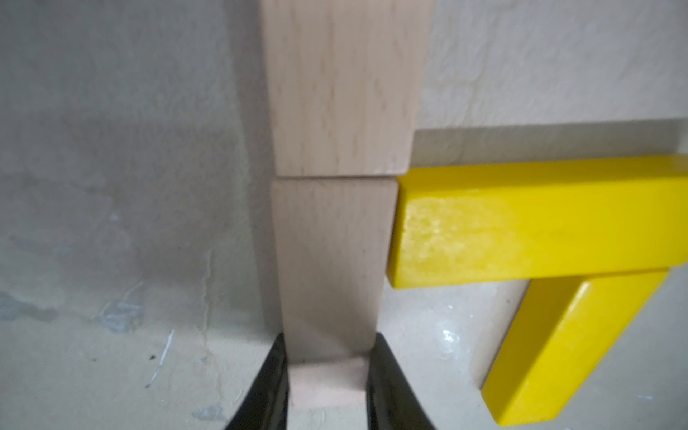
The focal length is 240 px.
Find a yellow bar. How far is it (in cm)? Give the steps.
Location: (553, 218)
Edges: (535, 162), (541, 277)
Size in pixels = √((541 − 535)² + (277 − 162)²) = 115 px
True size ≈ 3.1 cm
Distance = focal length × true size ÷ size in pixels = 240 × 3.1 ÷ 115 = 6.5 cm
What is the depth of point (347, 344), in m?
0.078
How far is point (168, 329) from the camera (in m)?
0.088
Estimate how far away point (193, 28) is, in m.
0.049
